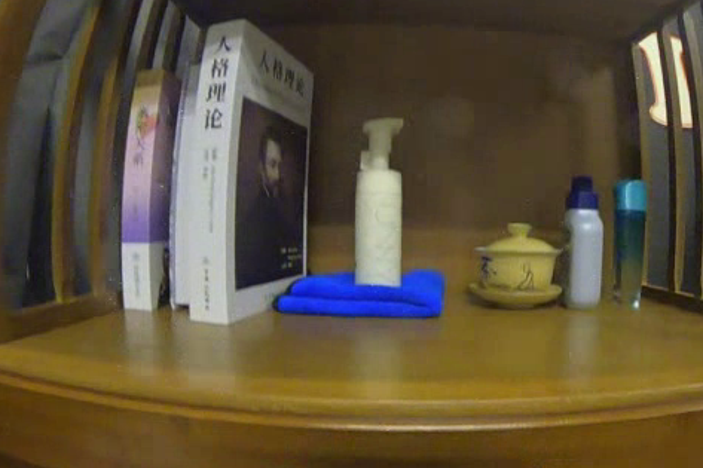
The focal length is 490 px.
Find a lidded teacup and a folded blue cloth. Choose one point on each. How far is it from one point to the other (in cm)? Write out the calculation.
Lidded teacup: pixel (517, 265), depth: about 42.3 cm
Folded blue cloth: pixel (361, 294), depth: about 40.3 cm
Offset in the image plane: about 13.8 cm
Depth offset = 42.3 - 40.3 = 2.0 cm
Straight-line distance = sqrt(offset in the image plane^2 + depth offset^2) = sqrt(13.8^2 + 2.0^2) = 13.9 cm
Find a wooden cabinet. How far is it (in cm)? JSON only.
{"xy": [418, 450], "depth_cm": 18.9}
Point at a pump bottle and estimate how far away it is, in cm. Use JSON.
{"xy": [376, 204], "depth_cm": 43.3}
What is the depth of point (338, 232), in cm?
53.6
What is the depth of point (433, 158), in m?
0.533
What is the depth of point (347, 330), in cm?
34.1
